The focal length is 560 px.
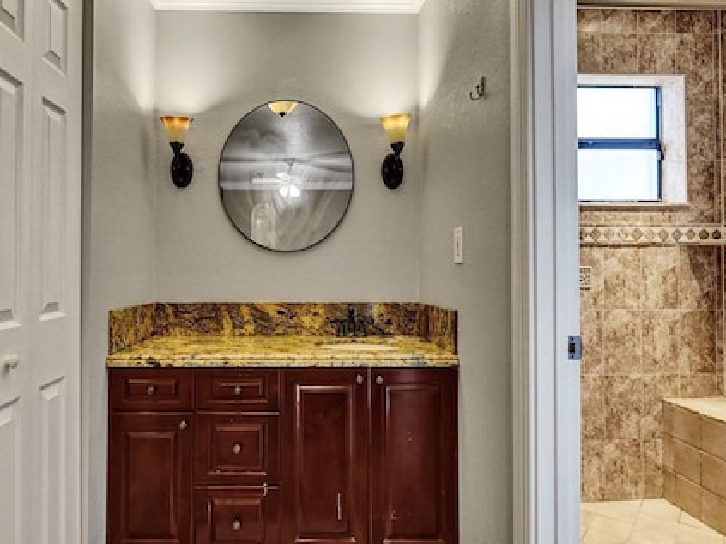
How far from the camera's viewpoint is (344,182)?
9.44 feet

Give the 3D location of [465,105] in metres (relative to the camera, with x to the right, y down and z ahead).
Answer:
(0.37, -0.61, 2.14)

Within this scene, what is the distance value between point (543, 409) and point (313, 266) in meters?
1.55

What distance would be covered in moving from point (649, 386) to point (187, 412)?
7.88 ft

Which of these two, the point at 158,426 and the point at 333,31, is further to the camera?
the point at 333,31

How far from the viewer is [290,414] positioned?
2184mm

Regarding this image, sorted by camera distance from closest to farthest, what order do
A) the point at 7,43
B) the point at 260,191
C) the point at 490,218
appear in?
the point at 7,43, the point at 490,218, the point at 260,191

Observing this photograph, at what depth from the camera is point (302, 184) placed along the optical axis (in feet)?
9.37

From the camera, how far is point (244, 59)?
283 cm

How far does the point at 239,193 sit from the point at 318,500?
59.5 inches

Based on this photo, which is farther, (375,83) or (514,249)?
(375,83)

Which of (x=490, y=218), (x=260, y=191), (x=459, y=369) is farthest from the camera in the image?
(x=260, y=191)

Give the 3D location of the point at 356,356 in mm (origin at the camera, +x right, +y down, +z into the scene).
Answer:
(-35, 336, 2240)

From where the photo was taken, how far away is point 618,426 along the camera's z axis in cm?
311

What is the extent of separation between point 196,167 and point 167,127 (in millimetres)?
239

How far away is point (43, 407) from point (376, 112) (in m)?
2.09

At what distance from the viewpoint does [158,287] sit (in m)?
2.75

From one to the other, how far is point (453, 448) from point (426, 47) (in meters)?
1.86

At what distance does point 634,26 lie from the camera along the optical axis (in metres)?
3.15

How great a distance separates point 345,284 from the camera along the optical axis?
2.88 meters

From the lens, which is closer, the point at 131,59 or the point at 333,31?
the point at 131,59

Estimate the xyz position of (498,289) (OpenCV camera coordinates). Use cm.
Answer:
(41, 5, 181)

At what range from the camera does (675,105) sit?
3183 mm
